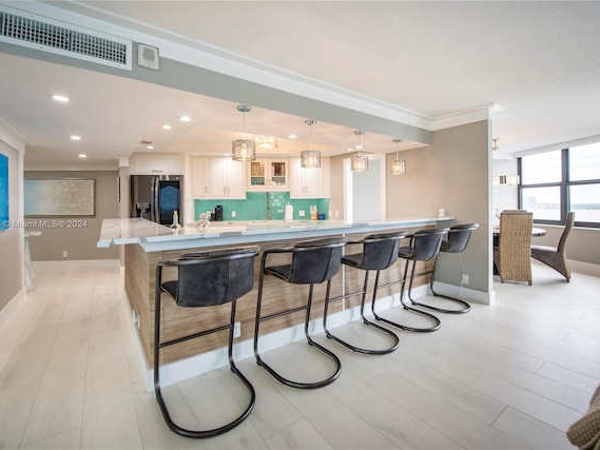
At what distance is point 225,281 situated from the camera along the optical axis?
163 centimetres

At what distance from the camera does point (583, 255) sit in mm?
5332

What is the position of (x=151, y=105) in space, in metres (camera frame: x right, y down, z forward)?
(-1.20, -0.96, 2.36)

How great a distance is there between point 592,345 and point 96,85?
433 cm

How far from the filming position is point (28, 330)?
2764 mm

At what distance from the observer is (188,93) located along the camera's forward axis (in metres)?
2.13

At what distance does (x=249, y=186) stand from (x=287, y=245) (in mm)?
3219

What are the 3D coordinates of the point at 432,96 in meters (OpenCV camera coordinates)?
(1.39, -1.35, 3.18)

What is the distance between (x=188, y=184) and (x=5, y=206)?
95.4 inches

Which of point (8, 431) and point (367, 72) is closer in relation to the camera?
point (8, 431)

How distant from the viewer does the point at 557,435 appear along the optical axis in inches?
61.8

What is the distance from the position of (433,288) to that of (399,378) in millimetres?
2337

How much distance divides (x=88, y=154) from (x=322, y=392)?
4.78 m

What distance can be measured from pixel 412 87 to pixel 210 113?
197 cm

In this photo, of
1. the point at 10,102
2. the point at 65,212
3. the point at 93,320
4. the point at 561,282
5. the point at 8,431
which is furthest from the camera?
the point at 65,212

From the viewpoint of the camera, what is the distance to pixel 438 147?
3.99 metres

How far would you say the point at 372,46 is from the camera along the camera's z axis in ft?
7.15

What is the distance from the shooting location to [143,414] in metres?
1.67

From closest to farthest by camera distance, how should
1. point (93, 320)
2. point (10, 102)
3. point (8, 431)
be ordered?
point (8, 431) < point (10, 102) < point (93, 320)

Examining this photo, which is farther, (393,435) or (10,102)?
(10,102)

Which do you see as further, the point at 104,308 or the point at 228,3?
the point at 104,308

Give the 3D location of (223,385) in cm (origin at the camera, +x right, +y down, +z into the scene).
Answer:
(-52, 107, 196)

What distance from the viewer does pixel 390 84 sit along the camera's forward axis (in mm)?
2876
